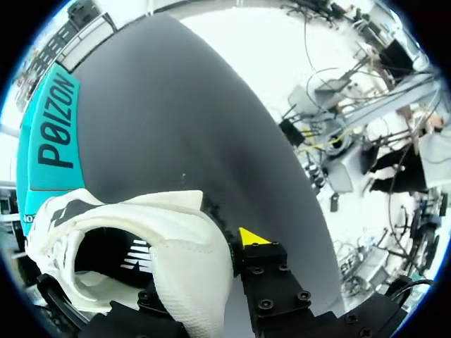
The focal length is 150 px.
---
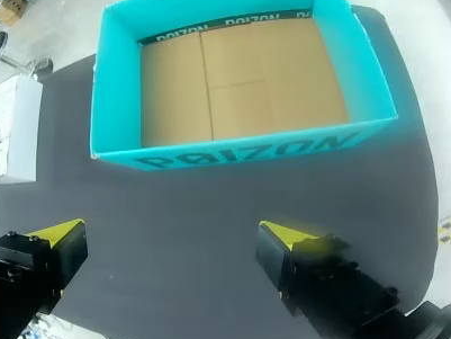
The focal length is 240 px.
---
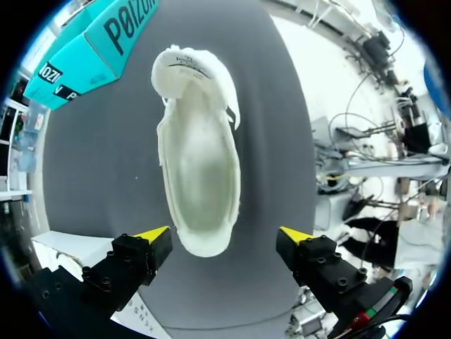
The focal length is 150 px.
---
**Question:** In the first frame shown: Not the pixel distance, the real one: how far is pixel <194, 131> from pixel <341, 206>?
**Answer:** approximately 134.1 cm

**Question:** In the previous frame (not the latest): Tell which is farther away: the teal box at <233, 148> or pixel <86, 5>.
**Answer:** pixel <86, 5>

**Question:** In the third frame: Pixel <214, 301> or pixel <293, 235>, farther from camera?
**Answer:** pixel <214, 301>

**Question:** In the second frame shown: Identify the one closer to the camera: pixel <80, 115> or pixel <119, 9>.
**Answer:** pixel <119, 9>

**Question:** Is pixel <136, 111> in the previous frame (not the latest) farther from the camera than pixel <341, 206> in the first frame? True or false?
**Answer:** false

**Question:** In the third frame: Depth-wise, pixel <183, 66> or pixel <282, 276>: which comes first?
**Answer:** pixel <183, 66>

